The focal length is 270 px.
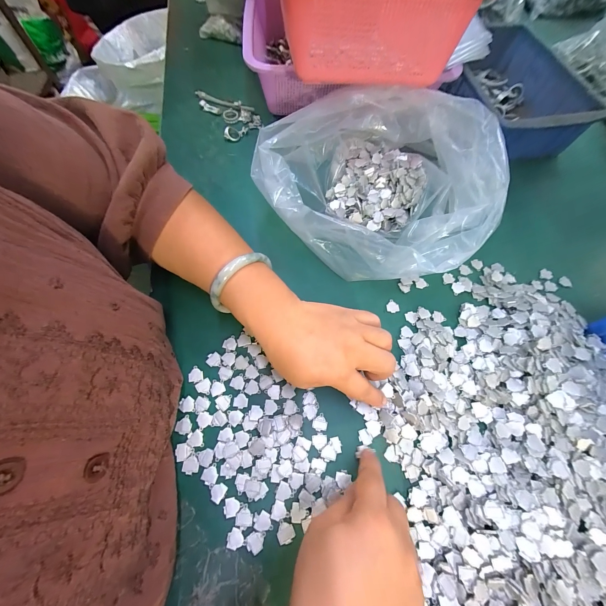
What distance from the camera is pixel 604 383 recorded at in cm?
26.3

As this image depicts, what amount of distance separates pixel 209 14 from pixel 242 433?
0.716m

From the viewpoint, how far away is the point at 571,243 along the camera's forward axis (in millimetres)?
368

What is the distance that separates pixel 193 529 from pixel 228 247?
0.794 feet

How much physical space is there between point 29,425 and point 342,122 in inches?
15.93

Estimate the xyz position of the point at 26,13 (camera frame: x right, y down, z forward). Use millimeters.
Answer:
(-1067, -1119, 1035)

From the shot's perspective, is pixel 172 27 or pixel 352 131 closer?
pixel 352 131

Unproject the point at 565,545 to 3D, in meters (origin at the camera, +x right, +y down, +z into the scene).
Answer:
(0.205, 0.190, 0.209)

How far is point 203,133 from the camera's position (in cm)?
40.3

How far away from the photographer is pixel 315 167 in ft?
1.182

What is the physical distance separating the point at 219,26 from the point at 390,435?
0.723m

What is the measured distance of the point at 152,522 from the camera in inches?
7.60

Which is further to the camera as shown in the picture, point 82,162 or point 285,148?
point 285,148

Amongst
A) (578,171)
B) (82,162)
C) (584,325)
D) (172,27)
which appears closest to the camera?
(82,162)

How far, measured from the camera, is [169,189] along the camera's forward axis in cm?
23.8

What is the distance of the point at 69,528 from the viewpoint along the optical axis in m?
0.135

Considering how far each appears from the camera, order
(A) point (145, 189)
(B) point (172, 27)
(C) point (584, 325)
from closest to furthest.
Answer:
(A) point (145, 189), (C) point (584, 325), (B) point (172, 27)

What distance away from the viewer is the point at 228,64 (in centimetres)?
49.7

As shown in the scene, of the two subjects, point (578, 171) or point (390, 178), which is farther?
point (578, 171)

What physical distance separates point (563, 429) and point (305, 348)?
0.825ft

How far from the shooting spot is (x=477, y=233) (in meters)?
0.284

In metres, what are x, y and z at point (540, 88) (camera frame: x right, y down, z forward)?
(0.393, -0.355, 0.443)

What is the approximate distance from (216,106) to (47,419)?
46.9 centimetres
